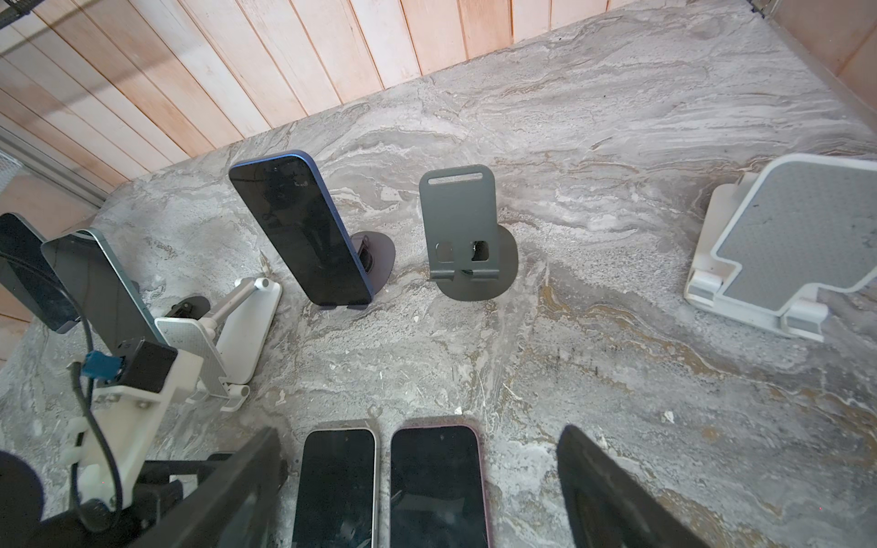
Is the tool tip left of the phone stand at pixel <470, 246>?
yep

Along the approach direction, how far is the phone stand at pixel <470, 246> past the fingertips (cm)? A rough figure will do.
16 cm in the pointing direction.

